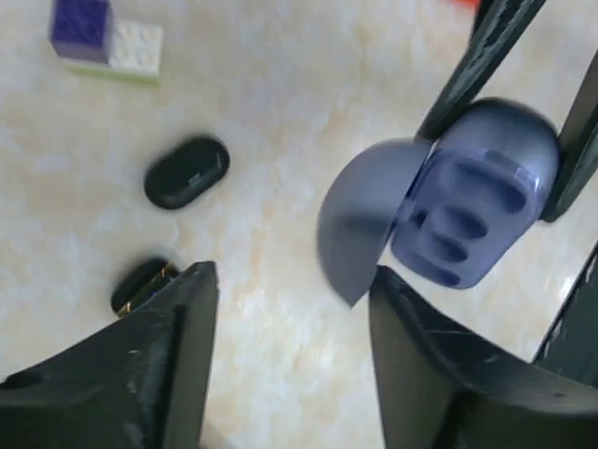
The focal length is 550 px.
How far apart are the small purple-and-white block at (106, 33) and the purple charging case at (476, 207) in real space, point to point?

Around 0.294 meters, point to point.

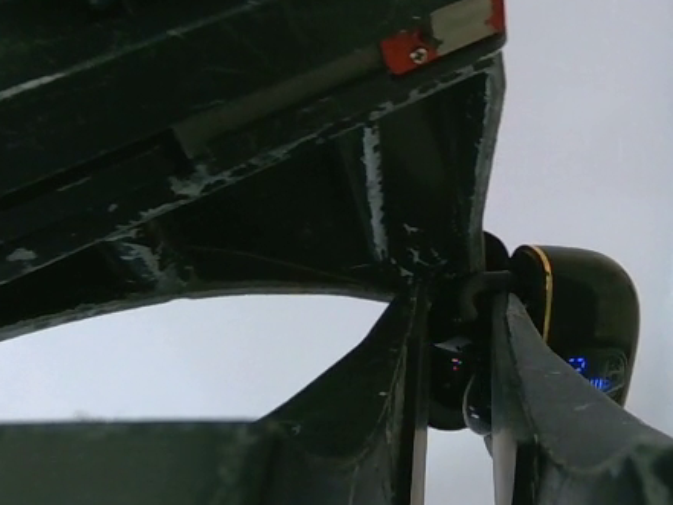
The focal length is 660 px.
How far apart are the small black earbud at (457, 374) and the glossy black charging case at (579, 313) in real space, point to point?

Around 0.032 meters, point to point.

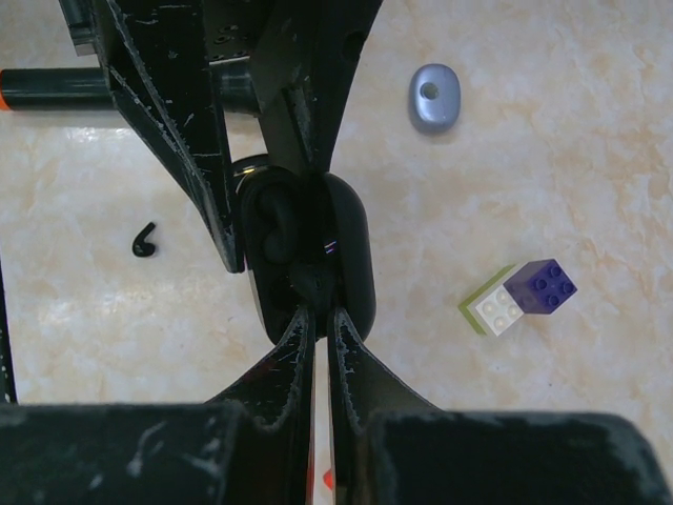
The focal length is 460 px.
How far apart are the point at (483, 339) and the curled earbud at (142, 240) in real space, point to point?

Around 0.315 meters, point to point.

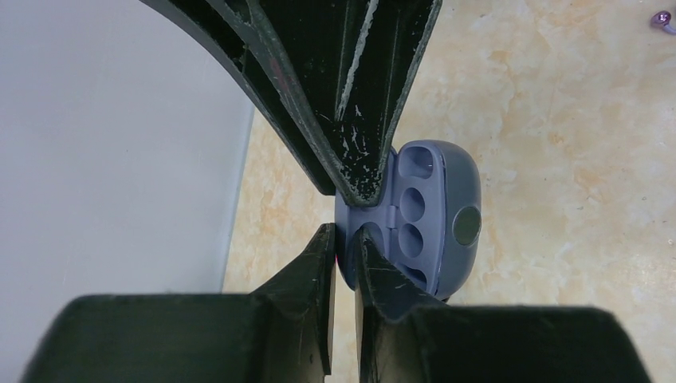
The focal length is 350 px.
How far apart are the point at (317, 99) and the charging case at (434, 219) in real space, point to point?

Around 0.062 meters, point to point.

